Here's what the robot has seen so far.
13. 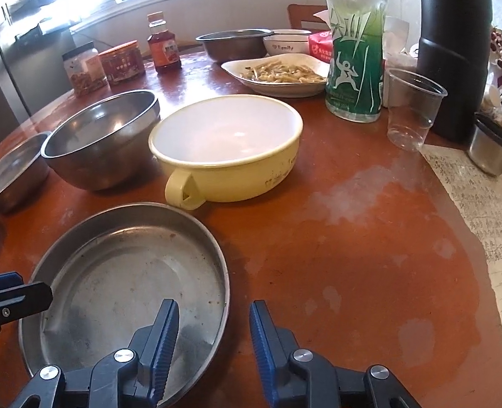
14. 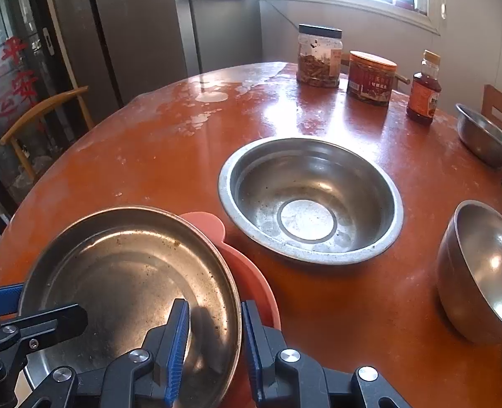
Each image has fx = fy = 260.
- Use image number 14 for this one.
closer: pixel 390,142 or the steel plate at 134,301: steel plate at 134,301
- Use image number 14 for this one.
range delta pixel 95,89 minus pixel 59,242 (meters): 1.003
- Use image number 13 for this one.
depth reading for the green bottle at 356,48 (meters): 0.210
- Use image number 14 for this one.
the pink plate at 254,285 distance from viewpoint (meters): 0.129
